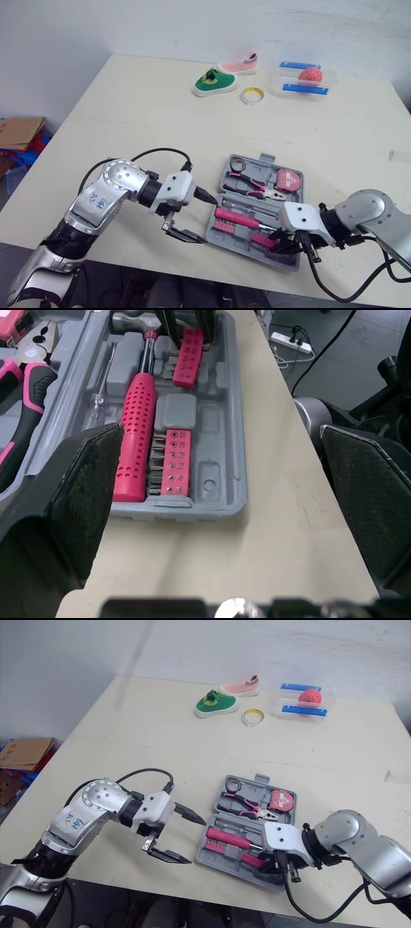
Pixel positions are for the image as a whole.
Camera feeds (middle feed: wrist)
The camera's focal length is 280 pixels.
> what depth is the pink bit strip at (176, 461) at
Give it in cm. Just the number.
17.7
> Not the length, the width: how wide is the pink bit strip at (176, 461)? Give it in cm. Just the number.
1.7
